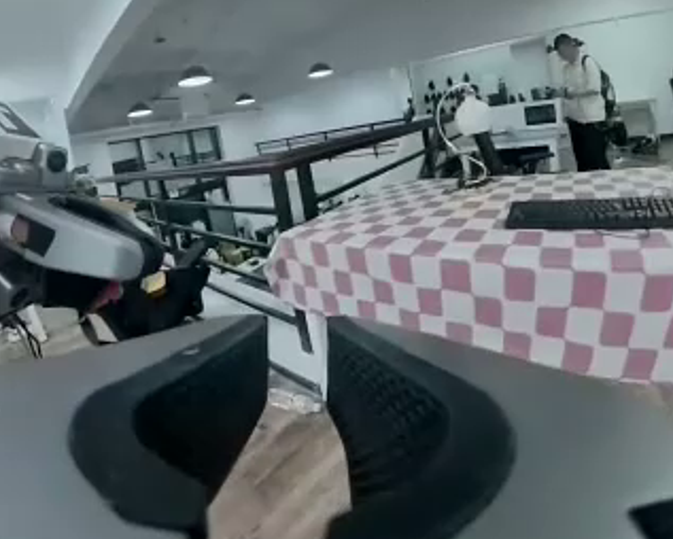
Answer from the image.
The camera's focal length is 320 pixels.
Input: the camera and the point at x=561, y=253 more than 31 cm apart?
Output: yes
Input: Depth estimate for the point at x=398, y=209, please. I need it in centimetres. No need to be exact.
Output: The depth is 119 cm.
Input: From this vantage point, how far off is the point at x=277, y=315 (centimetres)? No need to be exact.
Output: I'd estimate 172 cm.
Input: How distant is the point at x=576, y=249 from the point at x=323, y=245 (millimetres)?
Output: ~682 mm
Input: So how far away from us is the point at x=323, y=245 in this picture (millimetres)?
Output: It's about 1023 mm away.
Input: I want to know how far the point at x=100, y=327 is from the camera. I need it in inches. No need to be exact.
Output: Roughly 47 in from the viewpoint.
